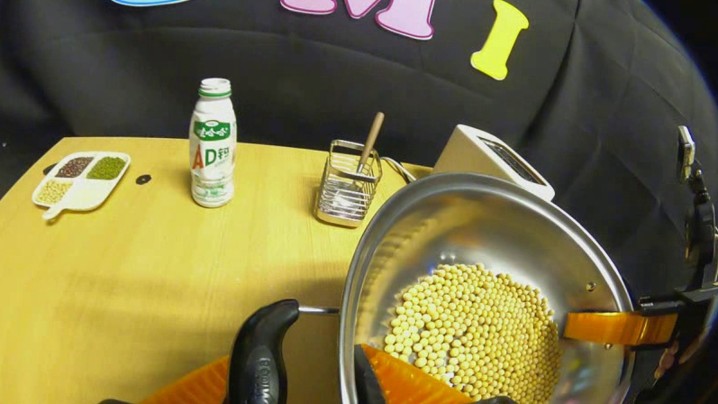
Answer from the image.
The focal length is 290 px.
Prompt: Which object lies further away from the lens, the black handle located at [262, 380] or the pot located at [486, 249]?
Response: the pot

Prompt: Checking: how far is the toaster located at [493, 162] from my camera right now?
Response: 42.1 cm

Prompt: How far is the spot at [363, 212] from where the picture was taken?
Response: 43.6 cm

